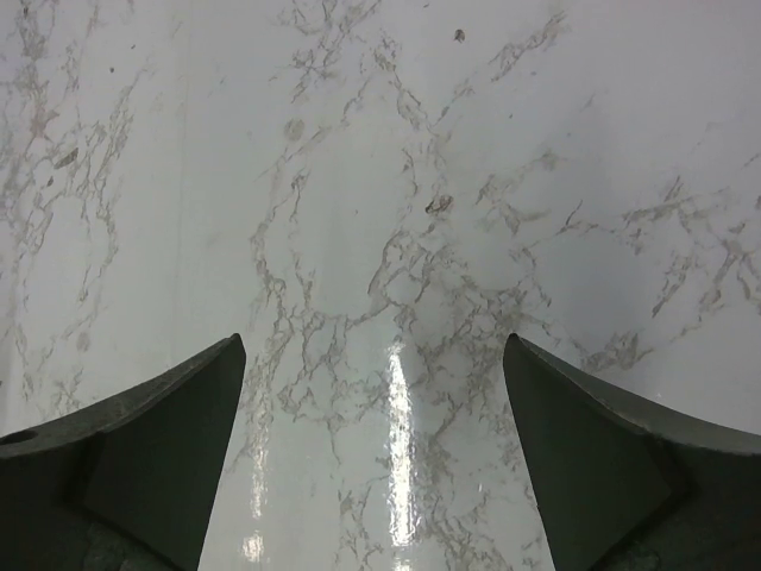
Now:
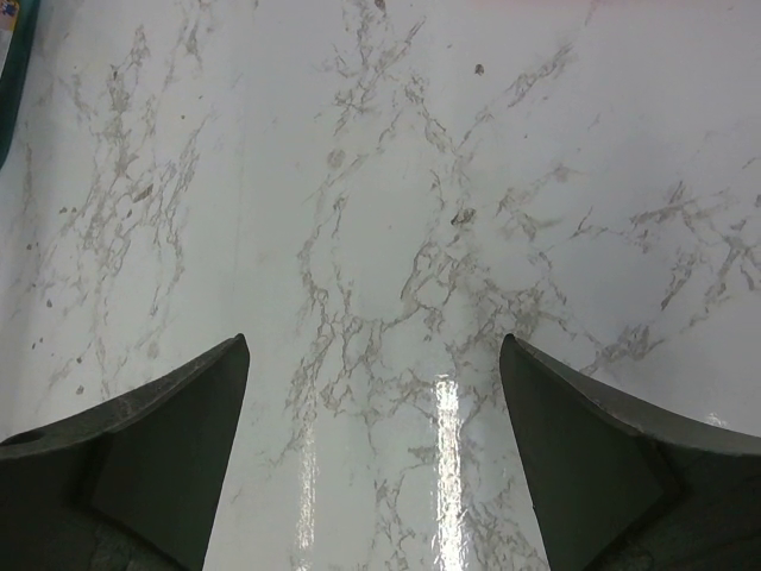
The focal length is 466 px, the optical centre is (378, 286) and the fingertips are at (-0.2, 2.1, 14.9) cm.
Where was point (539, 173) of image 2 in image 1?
[524, 159]
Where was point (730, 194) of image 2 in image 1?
[730, 193]
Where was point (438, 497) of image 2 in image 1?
[408, 511]
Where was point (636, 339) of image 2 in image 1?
[625, 347]
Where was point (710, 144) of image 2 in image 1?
[710, 137]
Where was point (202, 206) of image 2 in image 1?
[138, 177]
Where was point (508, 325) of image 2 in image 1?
[487, 327]
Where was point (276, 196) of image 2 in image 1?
[225, 170]
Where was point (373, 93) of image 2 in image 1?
[338, 55]
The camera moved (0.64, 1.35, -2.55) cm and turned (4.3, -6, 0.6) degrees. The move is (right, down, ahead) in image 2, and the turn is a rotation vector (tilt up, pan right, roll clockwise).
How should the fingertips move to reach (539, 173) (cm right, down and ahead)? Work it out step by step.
Match in image 1: (524, 159)
Lens distortion: small
With the camera's turn undone = (524, 159) rotated by (-4.3, 6, -0.6) degrees = (575, 190)
Shift in x = 575 - 539 = 36 px
Pixels from centre = 575 - 378 = 197 px
Depth = (focal length * move right - pixels from centre * move ahead) / shift = (466 * 0.64 - 197 * (-2.55)) / 36 = (298.24 - (-502.35)) / 36 = 800.59 / 36 = 22.2 cm
Right of the camera = (x - centre x) * depth / focal length = (539 - 378) * 22.2 / 466 = 7.7 cm
Down from the camera = (y - centre y) * depth / focal length = (173 - 286) * 22.2 / 466 = -5.4 cm
From the fingertips = (right, down, depth) - fingertips = (7.7, -5.4, 22.2) - (-0.2, 2.1, 14.9) = (7.9, -7.5, 7.3) cm
Between the fingers? no
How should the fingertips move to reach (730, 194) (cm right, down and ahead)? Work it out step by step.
Match in image 1: (730, 193)
Lens distortion: small
With the camera's turn undone = (730, 193) rotated by (-4.3, 6, -0.6) degrees = (807, 218)
Shift in x = 807 - 730 = 77 px
Pixels from centre = 807 - 378 = 429 px
Depth = (focal length * move right - pixels from centre * move ahead) / shift = (466 * 0.64 - 429 * (-2.55)) / 77 = (298.24 - (-1093.95)) / 77 = 1392.19 / 77 = 18.1 cm
Right of the camera ~ 13.9 cm
Down from the camera ~ -3.6 cm
From the fingertips = (right, down, depth) - fingertips = (13.9, -3.6, 18.1) - (-0.2, 2.1, 14.9) = (14.1, -5.7, 3.2) cm
Between the fingers? no
